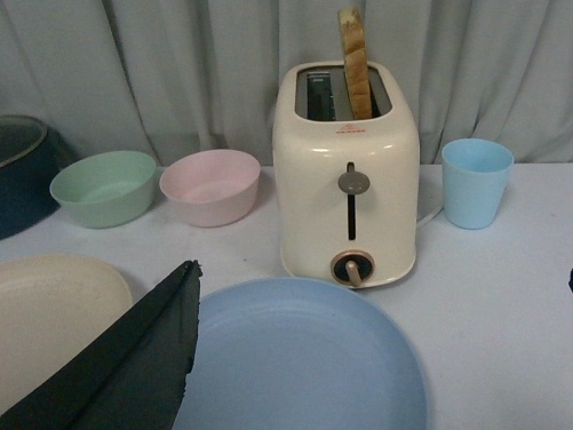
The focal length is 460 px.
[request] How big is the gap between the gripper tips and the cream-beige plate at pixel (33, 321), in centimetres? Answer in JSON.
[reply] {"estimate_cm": 43.0}
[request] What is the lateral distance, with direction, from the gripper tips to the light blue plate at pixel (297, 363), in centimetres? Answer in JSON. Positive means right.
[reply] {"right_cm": -3.5}
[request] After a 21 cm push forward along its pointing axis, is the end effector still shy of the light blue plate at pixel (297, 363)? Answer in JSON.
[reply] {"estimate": false}
